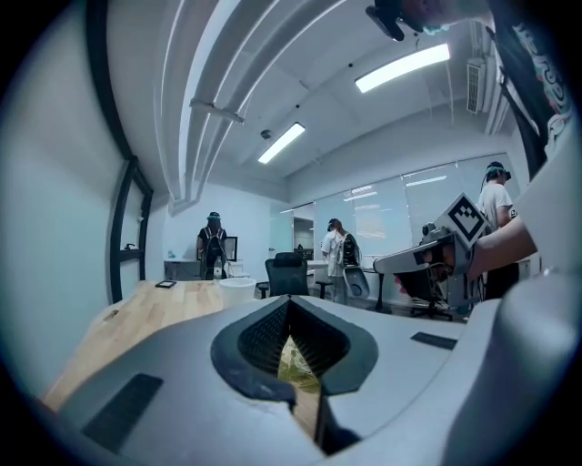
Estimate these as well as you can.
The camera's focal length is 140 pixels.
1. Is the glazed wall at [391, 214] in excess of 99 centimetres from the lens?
yes
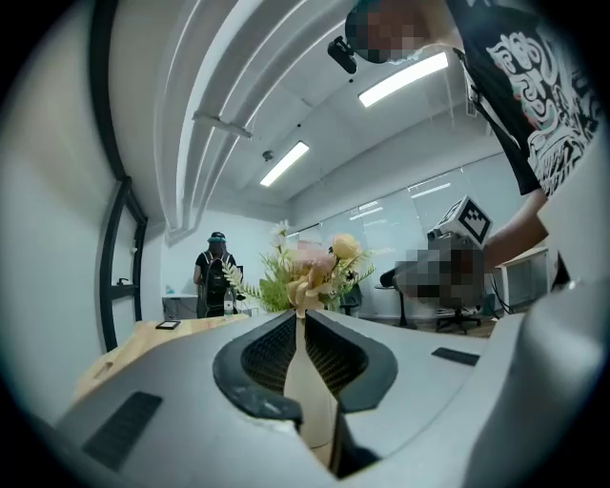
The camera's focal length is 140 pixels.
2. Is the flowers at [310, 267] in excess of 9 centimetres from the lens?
yes
